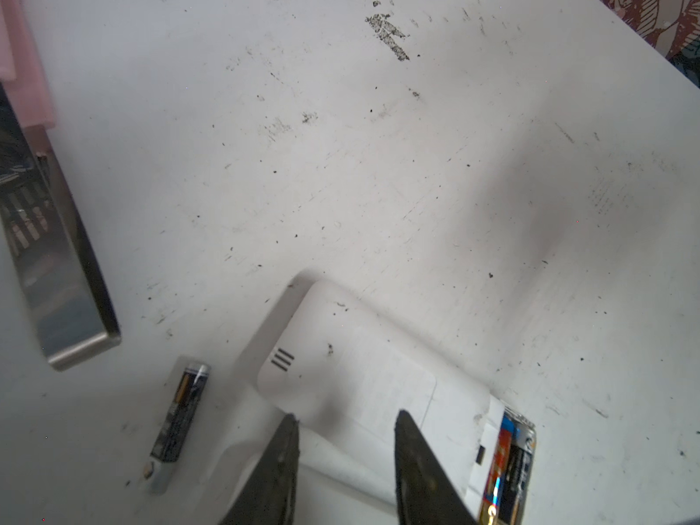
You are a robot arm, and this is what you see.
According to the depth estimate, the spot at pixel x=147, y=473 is 11.1 cm from the camera.
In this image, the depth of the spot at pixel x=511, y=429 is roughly 13.7 cm.
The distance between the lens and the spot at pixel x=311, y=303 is 12.9 cm.
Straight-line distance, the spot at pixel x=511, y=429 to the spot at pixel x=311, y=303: 10.6 cm.
